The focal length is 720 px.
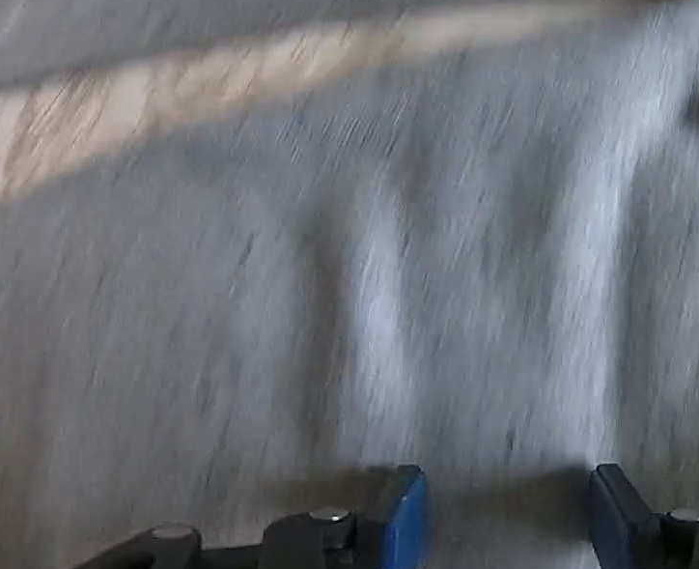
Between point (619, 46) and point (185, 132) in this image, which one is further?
point (185, 132)

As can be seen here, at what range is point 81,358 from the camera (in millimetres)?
191

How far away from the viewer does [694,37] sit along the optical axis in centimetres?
15.4

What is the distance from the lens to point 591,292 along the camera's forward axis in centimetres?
14.6

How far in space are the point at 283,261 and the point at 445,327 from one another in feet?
0.145

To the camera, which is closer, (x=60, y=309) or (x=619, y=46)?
(x=619, y=46)

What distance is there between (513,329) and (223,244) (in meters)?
0.078

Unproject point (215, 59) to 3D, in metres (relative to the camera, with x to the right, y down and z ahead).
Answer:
(-0.043, -0.069, 0.214)

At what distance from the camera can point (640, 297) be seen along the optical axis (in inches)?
5.64

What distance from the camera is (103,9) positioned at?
0.245m

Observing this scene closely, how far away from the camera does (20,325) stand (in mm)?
206

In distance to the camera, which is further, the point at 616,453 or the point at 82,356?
the point at 82,356

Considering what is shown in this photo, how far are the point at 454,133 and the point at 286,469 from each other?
0.086 meters

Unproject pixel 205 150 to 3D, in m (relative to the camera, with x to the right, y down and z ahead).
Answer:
(-0.041, -0.037, 0.196)

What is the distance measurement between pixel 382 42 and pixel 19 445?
0.507 ft

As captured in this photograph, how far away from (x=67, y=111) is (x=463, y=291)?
0.159 m

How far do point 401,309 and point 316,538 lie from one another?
0.246 ft

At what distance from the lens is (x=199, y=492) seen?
0.165 m

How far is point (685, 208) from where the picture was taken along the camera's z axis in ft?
0.472

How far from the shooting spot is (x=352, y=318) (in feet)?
0.530

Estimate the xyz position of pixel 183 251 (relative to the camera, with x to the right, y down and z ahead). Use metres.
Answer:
(-0.044, -0.009, 0.188)
